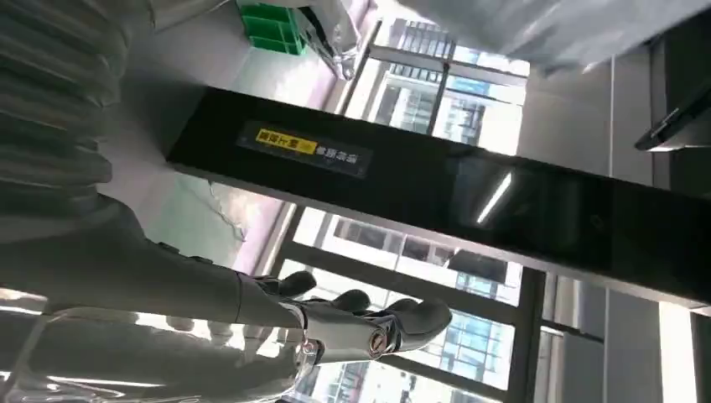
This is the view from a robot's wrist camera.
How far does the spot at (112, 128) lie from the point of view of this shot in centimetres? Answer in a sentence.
The camera is separated from the spot at (112, 128) by 41 cm.
